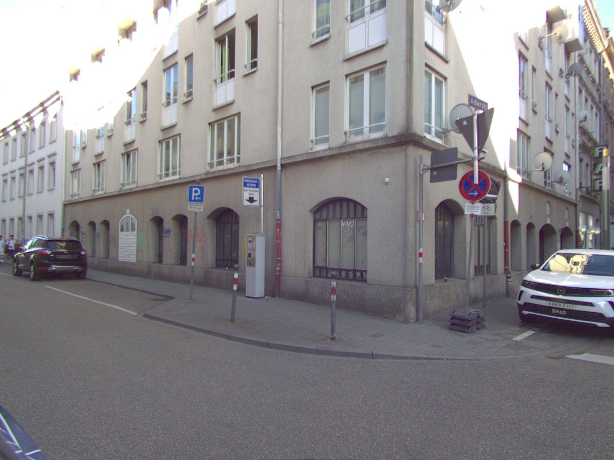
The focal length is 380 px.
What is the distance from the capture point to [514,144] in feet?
40.1

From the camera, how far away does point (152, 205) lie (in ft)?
48.7

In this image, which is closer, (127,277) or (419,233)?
(419,233)

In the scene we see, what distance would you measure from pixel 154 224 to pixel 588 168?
22.9m

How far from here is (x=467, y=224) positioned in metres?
9.53

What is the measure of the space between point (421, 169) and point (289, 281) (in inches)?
166

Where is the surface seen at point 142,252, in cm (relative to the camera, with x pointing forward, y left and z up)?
(1527, 658, -85)

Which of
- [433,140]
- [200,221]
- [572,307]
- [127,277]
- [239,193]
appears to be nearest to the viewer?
[572,307]

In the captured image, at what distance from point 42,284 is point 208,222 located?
22.5 ft

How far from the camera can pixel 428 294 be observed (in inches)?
310

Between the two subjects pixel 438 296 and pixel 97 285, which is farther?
pixel 97 285

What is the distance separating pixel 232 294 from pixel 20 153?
2711cm

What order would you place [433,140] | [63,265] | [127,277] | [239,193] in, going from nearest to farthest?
1. [433,140]
2. [239,193]
3. [63,265]
4. [127,277]

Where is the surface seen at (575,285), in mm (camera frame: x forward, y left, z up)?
(6823, -4771, -963)

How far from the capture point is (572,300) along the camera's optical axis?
681cm

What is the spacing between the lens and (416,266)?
7.60 m

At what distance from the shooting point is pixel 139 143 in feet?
51.5

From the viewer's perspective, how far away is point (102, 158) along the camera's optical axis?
18350 millimetres

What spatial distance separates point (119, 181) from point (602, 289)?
17.2 m

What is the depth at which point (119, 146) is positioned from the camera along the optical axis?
17.1m

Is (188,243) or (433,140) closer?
(433,140)

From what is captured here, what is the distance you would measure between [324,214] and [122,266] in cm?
1113

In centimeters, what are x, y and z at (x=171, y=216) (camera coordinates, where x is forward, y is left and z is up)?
(1380, 488, 49)
